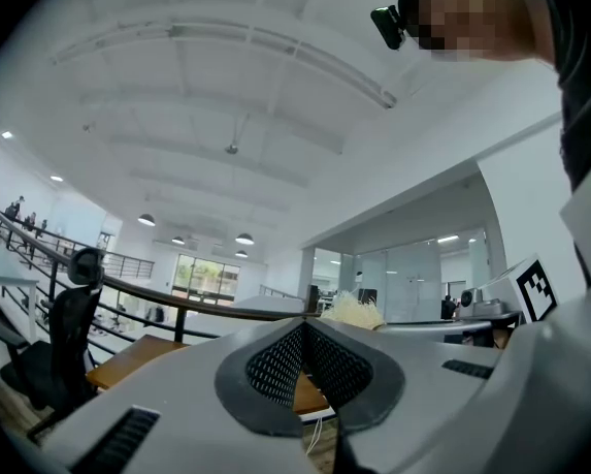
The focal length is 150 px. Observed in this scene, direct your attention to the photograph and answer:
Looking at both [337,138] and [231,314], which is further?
[337,138]

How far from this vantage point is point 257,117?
2188 millimetres

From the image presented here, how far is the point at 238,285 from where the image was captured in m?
6.865

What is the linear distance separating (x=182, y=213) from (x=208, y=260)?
2.504 metres

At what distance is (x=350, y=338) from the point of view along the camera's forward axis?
68 millimetres

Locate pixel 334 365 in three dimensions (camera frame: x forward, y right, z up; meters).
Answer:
(0.067, 0.020, -0.069)

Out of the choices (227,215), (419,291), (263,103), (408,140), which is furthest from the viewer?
(227,215)

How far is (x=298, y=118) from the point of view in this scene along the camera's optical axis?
2220 mm

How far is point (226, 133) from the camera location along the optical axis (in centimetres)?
270.2

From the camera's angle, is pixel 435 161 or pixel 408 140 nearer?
pixel 435 161

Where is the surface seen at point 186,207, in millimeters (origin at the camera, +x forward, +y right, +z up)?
(5237, -4196, 1152)

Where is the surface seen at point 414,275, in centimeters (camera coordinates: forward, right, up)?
(266.1, 244.5, -79.0)

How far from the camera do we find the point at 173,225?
20.028 ft

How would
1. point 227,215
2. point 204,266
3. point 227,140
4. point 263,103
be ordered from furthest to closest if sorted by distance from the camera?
point 204,266 > point 227,215 > point 227,140 > point 263,103

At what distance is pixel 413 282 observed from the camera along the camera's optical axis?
2.641 meters

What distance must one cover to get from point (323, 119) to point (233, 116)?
1.504m

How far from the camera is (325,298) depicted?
4.353 metres

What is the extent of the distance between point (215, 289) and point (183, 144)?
6.092 m

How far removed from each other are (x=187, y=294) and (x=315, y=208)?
278.36 inches

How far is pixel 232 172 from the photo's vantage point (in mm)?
3761

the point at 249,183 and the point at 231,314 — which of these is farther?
the point at 249,183

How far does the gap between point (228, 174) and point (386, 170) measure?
3759 mm

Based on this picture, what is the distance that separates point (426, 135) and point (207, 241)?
8055 mm
